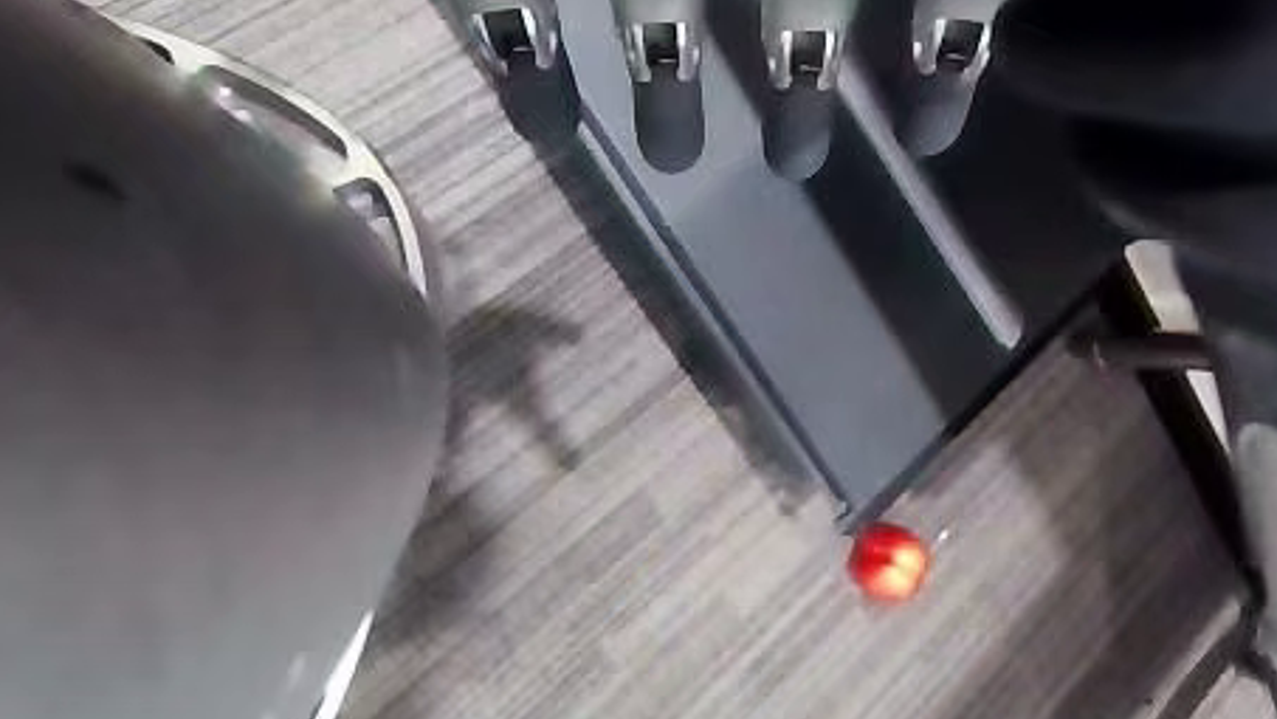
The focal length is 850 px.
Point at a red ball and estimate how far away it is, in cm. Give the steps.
Location: (892, 559)
Endpoints: (853, 551), (925, 575)
Apparent size = √((925 - 853)² + (575 - 551)²) = 76 px
Real size ≈ 5.5 cm
Depth = focal length · real size / apparent size = 850 · 5.5 / 76 = 61.5 cm
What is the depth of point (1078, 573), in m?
0.766
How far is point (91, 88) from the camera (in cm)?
10.0
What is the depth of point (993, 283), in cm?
53.6
